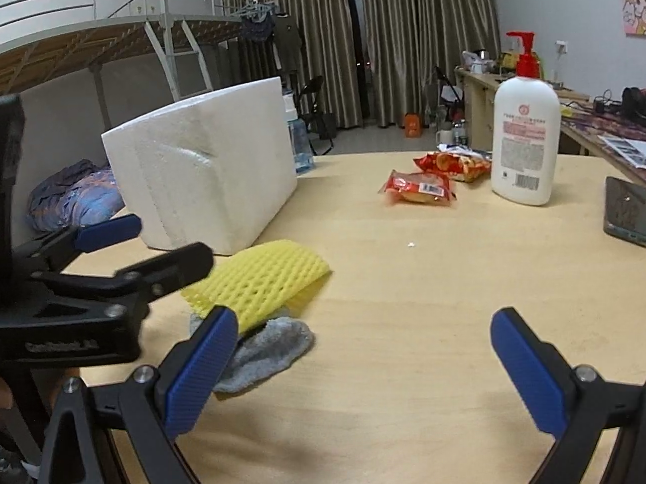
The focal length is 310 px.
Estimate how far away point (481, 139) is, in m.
2.338
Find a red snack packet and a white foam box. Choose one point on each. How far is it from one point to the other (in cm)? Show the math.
Red snack packet: at (417, 188), depth ≈ 34.4 cm
White foam box: at (203, 168), depth ≈ 24.6 cm
Gap in the image plane ≈ 20.5 cm
Depth gap = 34.4 − 24.6 = 9.8 cm
Distance = √(gap in the image plane² + depth gap²) = √(20.5² + 9.8²) = 22.7 cm
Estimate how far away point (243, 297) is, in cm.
18.5
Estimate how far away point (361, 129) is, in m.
3.662
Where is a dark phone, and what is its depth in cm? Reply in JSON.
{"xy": [624, 194], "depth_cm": 29.3}
